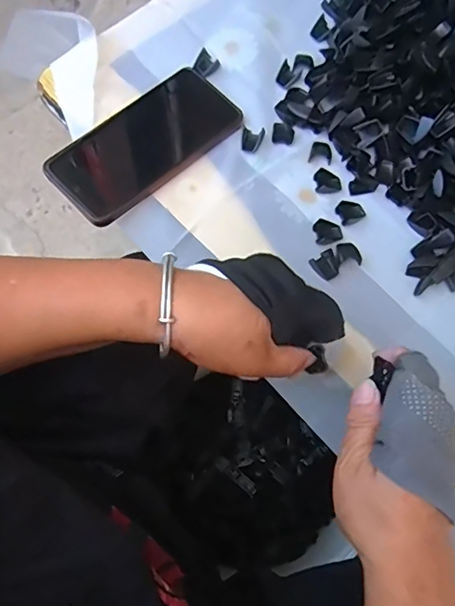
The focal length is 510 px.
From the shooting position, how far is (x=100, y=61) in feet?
1.619

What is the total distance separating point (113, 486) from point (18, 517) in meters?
0.200

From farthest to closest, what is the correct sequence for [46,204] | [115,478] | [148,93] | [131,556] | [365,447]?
[46,204]
[148,93]
[115,478]
[365,447]
[131,556]

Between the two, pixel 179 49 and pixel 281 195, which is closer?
pixel 281 195

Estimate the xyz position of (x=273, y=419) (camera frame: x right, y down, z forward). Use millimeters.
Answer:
(59, 149, 636)

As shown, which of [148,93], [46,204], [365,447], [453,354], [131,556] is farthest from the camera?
[46,204]

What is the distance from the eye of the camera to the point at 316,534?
64.2 cm

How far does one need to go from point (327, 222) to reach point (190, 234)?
11.5 centimetres

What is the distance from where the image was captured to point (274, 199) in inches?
17.37

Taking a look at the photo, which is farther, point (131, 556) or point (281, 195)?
point (281, 195)

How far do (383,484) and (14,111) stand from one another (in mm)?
1012

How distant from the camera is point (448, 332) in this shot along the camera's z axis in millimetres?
401

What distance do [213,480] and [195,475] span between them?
1.02 inches

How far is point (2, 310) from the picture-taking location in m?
0.287

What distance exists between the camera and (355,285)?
1.369 ft

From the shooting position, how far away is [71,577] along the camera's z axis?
0.727ft

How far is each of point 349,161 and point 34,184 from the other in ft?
2.295

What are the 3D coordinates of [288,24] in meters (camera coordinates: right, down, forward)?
(0.059, -0.265, 0.517)

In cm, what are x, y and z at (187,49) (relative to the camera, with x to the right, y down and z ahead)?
(-3.7, -23.4, 50.0)

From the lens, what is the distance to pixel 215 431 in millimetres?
622

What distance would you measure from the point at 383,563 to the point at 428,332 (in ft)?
0.641

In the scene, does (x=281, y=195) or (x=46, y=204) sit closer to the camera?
(x=281, y=195)

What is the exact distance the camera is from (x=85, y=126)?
18.07 inches
